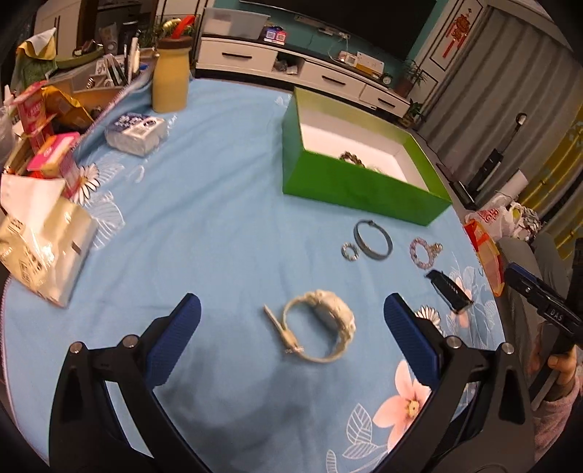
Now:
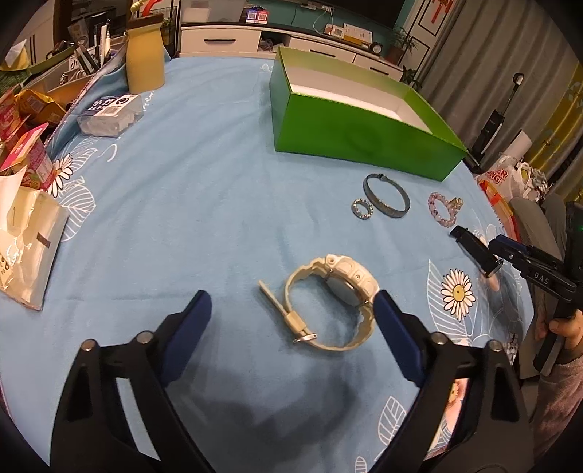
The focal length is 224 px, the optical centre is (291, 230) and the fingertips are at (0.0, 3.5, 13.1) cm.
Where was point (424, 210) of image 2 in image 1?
[405, 254]
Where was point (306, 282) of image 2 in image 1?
[299, 309]
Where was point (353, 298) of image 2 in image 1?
[333, 324]
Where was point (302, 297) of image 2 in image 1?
[296, 319]
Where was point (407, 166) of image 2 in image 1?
[396, 213]
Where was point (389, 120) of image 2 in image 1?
[384, 176]
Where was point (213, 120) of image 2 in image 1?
[231, 157]
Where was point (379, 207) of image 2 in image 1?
[365, 251]
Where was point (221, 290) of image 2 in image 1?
[233, 309]
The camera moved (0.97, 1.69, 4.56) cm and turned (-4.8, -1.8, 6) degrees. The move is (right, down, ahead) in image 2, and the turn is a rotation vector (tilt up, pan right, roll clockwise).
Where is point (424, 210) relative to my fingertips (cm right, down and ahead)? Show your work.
Match in image 1: (405, 254)
Lens distortion: too large to triangulate
Depth ≈ 24.5 cm
Right of the camera ≈ 16.7 cm
Down from the camera ≈ -2.5 cm
From the fingertips = (right, down, depth) - fingertips = (16.7, -2.5, 24.5) - (0.0, 3.5, 13.1) = (16.7, -6.0, 11.4) cm
Would the fingertips close on that exact spot? no
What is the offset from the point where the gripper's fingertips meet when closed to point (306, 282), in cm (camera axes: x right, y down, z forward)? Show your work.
Match in image 1: (299, 309)
Lens distortion: small
With the camera's turn undone = (299, 309) rotated by (4.8, 1.8, -6) degrees = (313, 287)
Disparity in x = 313 - 306 = 7 px, too small to triangulate
Depth ≈ 16.0 cm
Right of the camera = (x - centre x) * depth / focal length = (306 - 291) * 16.0 / 224 = 1.1 cm
Down from the camera = (y - centre y) * depth / focal length = (282 - 230) * 16.0 / 224 = 3.7 cm
From the fingertips = (right, down, depth) - fingertips = (1.1, 3.7, 16.0) - (0.0, 3.5, 13.1) = (1.1, 0.2, 2.9) cm
Would the fingertips close on that exact spot? no
